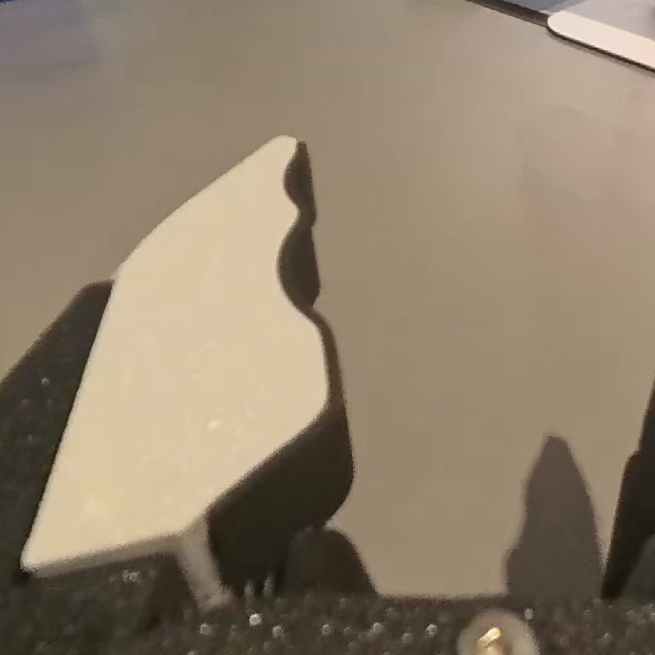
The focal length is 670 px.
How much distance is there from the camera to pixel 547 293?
26.0 cm

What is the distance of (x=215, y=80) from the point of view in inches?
16.65

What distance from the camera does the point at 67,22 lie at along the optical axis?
19.90 inches

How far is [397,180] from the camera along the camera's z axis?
0.33 m

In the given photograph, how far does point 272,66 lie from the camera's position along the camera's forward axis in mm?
431

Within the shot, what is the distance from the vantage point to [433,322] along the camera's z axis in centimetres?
25.9

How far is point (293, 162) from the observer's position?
116mm

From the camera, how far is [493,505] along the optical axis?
0.21 metres
